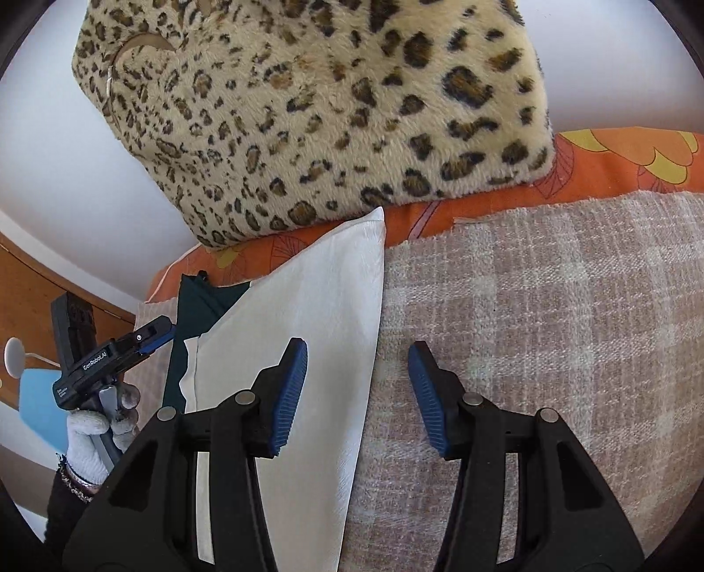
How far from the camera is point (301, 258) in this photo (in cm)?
15.9

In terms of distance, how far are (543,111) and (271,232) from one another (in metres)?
0.218

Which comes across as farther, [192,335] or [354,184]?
[192,335]

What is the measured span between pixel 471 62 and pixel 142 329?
12.55 inches

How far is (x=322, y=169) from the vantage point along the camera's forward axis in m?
0.164

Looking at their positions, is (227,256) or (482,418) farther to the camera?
(227,256)

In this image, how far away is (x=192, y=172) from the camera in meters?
0.209

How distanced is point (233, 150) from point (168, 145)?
8.2 cm

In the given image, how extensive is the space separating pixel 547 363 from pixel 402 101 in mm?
139

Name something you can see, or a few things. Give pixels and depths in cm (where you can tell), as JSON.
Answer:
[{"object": "checked blanket", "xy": [549, 330], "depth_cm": 9.2}, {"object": "teal cloth", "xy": [198, 304], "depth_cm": 23.7}, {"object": "orange floral sheet", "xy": [615, 167]}, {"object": "leopard-print cushion", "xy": [317, 110], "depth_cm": 13.9}, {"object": "white cloth", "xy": [308, 317], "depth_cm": 14.6}]

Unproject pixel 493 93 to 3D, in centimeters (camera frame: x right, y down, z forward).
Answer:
(6.7, -8.9, 9.6)

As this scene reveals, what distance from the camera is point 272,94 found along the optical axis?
0.137 meters

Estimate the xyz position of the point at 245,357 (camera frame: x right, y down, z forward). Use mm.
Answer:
(-73, 53, 165)

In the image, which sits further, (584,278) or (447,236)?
(447,236)

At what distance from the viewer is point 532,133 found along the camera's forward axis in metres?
0.104

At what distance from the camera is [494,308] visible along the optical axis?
0.110m

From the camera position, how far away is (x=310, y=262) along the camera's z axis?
0.154m

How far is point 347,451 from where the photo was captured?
0.113 m
